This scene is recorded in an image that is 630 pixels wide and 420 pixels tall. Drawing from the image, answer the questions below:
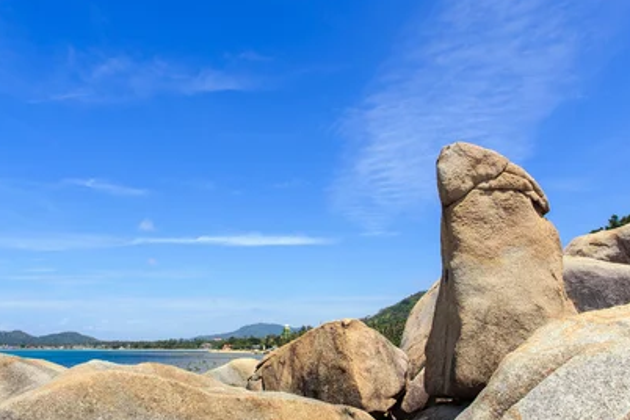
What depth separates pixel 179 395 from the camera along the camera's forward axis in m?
7.58

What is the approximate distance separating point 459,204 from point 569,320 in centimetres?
457

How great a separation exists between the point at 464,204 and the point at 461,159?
0.87 meters

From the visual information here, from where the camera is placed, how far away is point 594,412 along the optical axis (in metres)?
5.93

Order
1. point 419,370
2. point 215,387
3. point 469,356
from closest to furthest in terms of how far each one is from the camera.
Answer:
point 215,387, point 469,356, point 419,370

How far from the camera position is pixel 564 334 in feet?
23.5

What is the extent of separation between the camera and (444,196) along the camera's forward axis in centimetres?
1215

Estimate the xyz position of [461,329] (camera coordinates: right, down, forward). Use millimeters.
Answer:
(2351, 1931, 10839)

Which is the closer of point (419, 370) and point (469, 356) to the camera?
point (469, 356)

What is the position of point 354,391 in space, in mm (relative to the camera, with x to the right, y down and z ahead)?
(668, 3041, 11219)

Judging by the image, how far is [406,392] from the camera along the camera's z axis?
12654 millimetres

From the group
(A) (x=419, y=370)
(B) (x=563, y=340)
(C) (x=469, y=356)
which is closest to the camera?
(B) (x=563, y=340)

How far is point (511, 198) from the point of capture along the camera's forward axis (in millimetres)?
12026

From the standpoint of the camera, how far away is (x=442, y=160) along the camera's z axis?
12.3m

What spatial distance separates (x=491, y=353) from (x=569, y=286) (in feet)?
32.2

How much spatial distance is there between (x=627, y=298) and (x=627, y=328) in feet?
45.5

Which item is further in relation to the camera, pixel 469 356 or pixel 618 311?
pixel 469 356

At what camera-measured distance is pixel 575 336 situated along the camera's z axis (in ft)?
23.1

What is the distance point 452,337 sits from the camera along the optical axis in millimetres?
11166

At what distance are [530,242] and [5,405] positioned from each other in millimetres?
8520

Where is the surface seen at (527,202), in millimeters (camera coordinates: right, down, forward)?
(3782, -119, 12145)

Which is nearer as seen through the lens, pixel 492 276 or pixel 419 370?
pixel 492 276

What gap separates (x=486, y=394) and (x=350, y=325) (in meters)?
5.17
